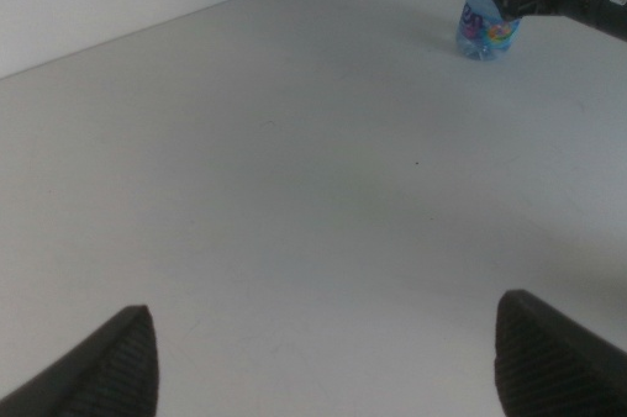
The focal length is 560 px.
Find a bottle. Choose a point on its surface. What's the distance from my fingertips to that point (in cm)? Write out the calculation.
Where the fingertips would meet: pixel (331, 340), depth ≈ 11.9 cm
Bottle: pixel (484, 33), depth ≈ 63.0 cm
Forward = object depth - fingertip depth = 63.0 - 11.9 = 51.1 cm
Right of the fingertips ≈ 18.9 cm
Down from the fingertips ≈ -21.2 cm
Straight-line distance = sqrt(forward^2 + right^2 + down^2) = sqrt(51.1^2 + 18.9^2 + (-21.2)^2) = 58.5 cm
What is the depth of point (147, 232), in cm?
49.0
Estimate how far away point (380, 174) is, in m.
0.547
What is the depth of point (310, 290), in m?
0.459
